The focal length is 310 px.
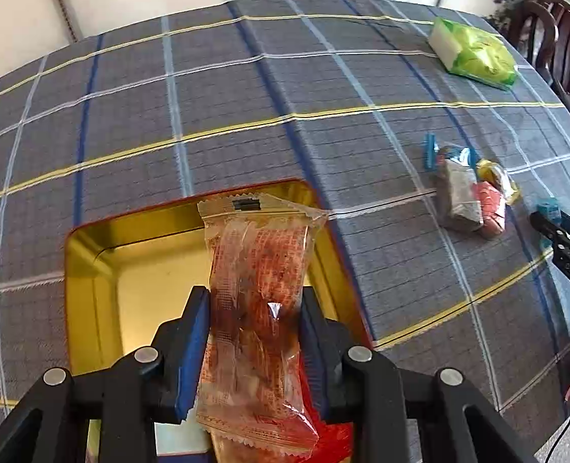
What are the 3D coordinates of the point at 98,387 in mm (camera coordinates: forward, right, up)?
(64, -48, -42)

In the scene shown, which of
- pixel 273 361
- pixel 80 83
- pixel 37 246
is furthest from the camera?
pixel 80 83

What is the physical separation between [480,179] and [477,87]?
0.641 ft

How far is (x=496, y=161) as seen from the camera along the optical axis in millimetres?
306

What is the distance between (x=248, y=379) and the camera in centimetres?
10.2

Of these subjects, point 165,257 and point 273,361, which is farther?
point 165,257

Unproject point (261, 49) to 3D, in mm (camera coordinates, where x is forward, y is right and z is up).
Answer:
(341, -25, 226)

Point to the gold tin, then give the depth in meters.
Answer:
(94, 278), 0.207 meters

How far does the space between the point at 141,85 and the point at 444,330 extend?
0.396m

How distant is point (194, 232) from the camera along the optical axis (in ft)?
0.775

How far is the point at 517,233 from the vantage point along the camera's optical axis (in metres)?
0.269

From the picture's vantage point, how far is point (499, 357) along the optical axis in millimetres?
216

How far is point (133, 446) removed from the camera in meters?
0.045

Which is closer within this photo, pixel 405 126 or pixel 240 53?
pixel 405 126

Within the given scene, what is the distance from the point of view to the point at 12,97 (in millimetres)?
292

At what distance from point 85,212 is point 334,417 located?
26.1 cm

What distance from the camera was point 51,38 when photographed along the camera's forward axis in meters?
0.421

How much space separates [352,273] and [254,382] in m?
0.151
